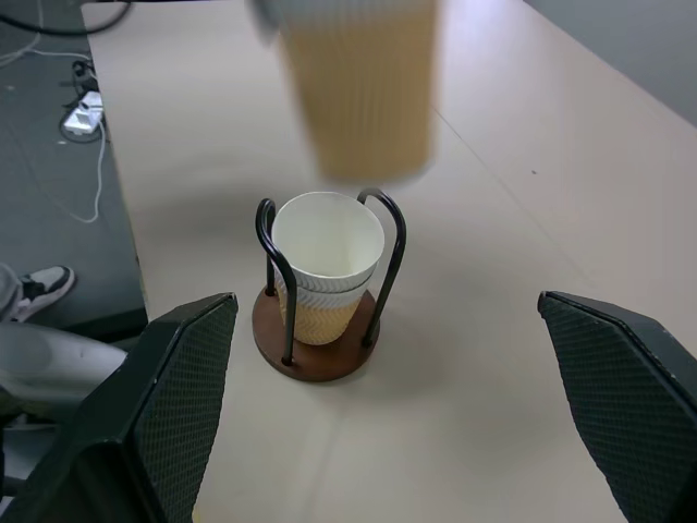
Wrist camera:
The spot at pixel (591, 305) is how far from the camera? 8.7 cm
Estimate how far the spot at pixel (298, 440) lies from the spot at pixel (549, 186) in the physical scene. 40.1 cm
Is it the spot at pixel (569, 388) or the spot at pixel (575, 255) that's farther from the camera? The spot at pixel (575, 255)
